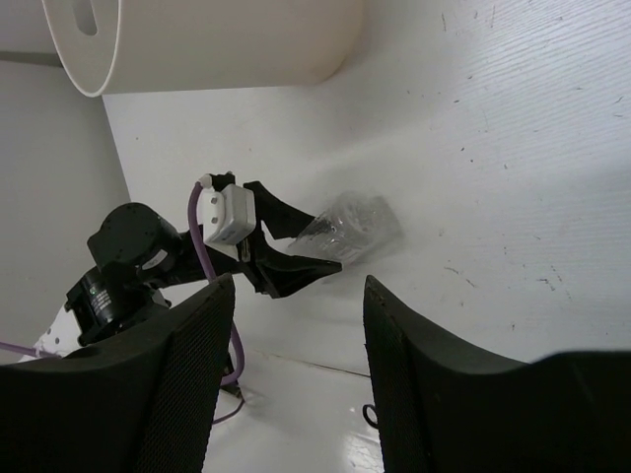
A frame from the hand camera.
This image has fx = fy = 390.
pixel (591,169) distance to camera: 28.9cm.
measured depth of pixel (119,235): 34.5cm.
depth reading for pixel (193,439): 9.9cm.
depth at pixel (424,449): 6.9cm.
pixel (608,101) depth: 27.2cm.
camera depth of pixel (609,41): 26.5cm.
